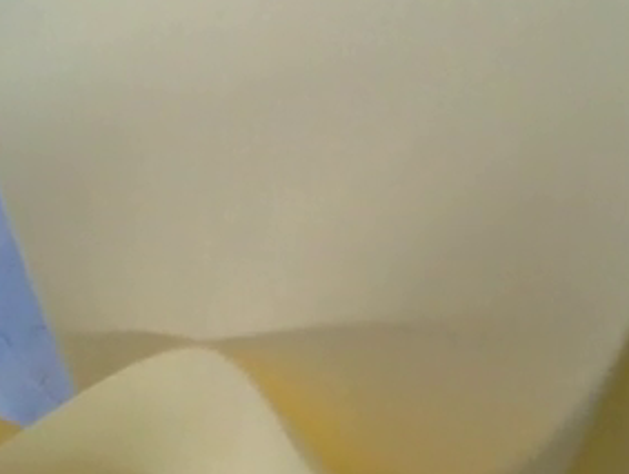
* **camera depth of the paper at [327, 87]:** 7.6 centimetres
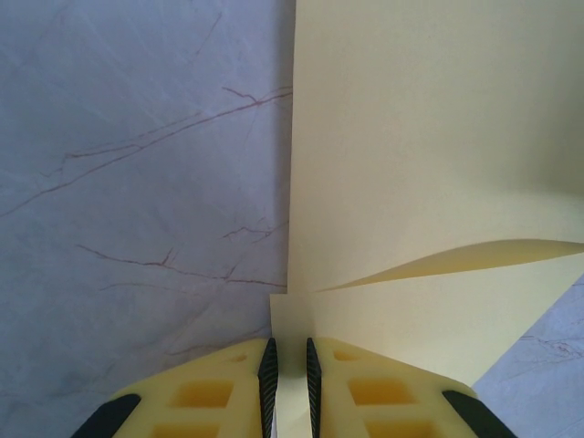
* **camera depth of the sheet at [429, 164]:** 9.5 centimetres
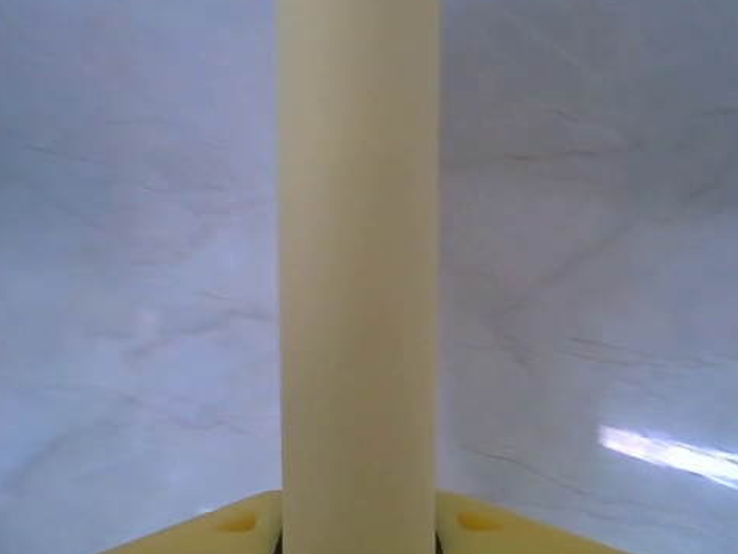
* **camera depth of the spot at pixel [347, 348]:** 6.4 centimetres
